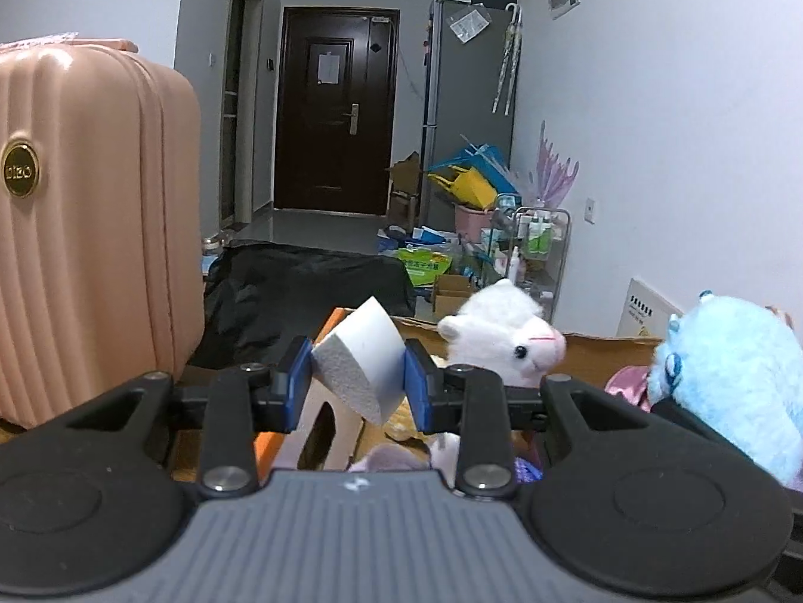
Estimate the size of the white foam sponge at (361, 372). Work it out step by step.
Physical size ≈ 2.9 cm
Edges: (336, 396), (401, 337)
Size in the image = √((401 − 336)² + (396 − 337)²) = 88 px
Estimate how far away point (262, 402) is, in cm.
9.6
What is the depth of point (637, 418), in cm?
7.3
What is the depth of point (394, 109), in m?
4.347
